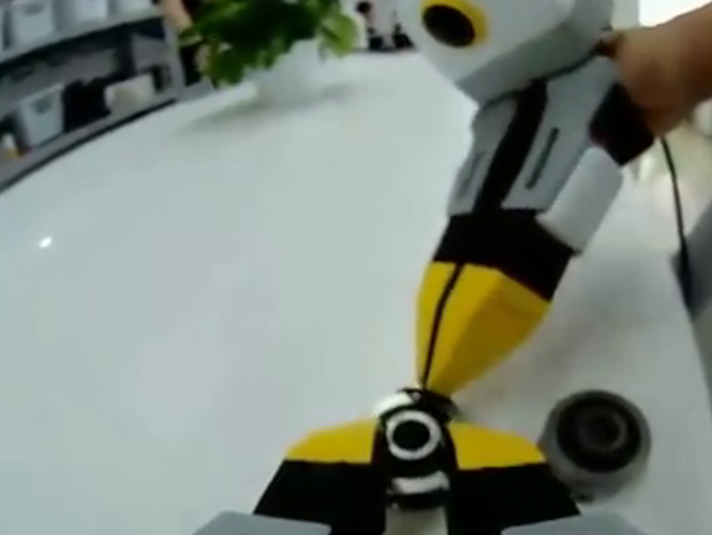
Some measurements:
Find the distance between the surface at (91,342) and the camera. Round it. approximately 21 cm
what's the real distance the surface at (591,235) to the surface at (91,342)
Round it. approximately 28 cm
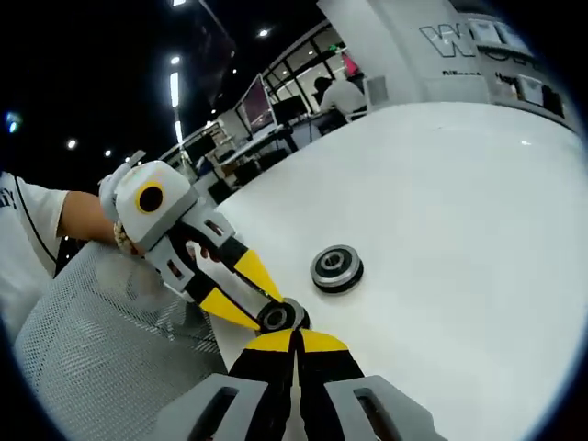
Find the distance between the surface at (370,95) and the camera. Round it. approximately 131 cm
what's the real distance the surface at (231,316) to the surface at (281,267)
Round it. approximately 9 cm
